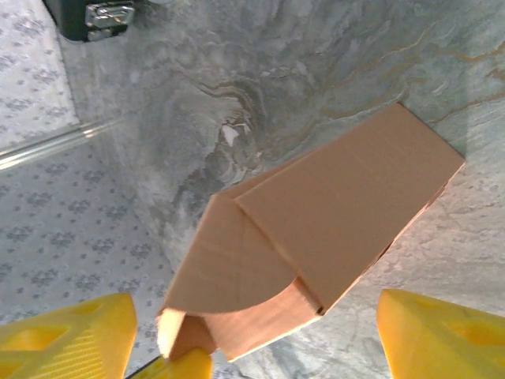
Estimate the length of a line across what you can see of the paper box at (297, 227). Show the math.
Actual size: about 4.4 cm
Endpoints: (269, 170), (335, 302)
Apparent size = sqrt((335 - 269)^2 + (302 - 170)^2) = 148 px
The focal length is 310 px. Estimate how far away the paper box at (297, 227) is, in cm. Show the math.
Distance = focal length * actual size / apparent size = 310 * 4.4 / 148 = 9.2 cm
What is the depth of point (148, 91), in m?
0.356
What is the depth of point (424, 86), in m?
0.133
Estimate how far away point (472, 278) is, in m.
0.157
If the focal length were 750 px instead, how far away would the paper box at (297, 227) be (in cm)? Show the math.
Distance = focal length * actual size / apparent size = 750 * 4.4 / 148 = 22.3 cm
